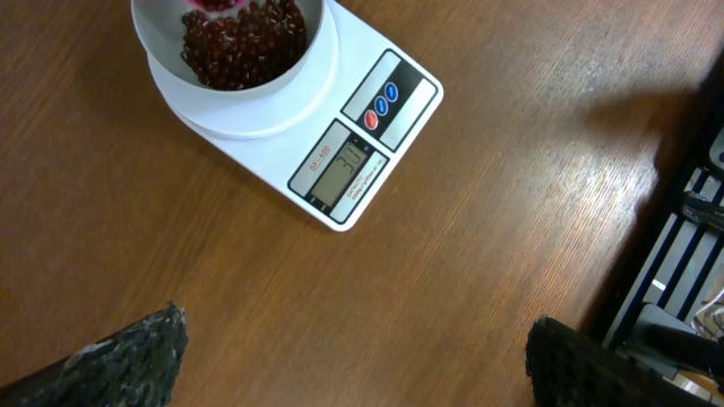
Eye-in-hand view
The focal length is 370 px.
> Sideways and up-down adjustment to point the claw at the bowl at (166, 34), in inches? Round it.
5 inches left and 3 inches up should do it.
> Looking at the image, is the scale at (320, 137) situated on the gripper's left or right?
Easy: left.
> How far is it, along the gripper's heading, from the fingertips to the bowl at (166, 34), in inches? Round it.
Around 8 inches forward.
> How far forward must the end effector still travel before its fingertips draw level with the scale at (320, 137), in inches? Round it.
Looks like 9 inches.
